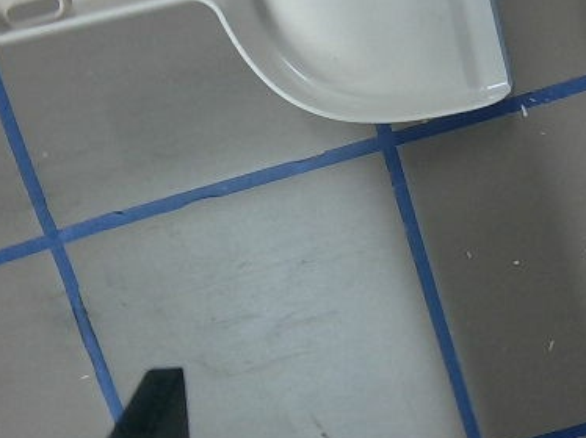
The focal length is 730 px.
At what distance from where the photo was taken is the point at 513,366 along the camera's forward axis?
507mm

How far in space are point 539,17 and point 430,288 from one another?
0.19 m

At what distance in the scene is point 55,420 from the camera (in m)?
0.55

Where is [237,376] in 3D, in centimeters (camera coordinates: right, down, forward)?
(-3.9, 11.2, 52.9)

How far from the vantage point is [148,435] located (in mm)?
120

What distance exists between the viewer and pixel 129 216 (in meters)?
0.51

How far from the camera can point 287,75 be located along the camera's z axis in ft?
1.54

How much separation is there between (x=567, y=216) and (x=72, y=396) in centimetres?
37.1

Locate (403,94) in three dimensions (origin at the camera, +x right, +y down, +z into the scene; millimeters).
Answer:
(72, -81, 470)

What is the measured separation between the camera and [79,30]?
489 mm

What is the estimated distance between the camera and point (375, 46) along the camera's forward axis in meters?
0.47

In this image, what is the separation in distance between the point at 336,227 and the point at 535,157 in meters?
0.14

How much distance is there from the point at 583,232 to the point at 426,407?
0.542ft

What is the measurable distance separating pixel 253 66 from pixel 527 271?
0.755ft

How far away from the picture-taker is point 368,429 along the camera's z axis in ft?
1.73

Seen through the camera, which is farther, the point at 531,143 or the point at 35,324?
the point at 35,324

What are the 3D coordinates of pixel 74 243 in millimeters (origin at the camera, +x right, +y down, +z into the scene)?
(-150, 16, 521)

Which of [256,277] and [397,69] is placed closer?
[397,69]

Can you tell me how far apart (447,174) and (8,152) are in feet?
0.97

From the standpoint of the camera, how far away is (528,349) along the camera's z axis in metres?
0.50

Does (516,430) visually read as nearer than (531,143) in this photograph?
No
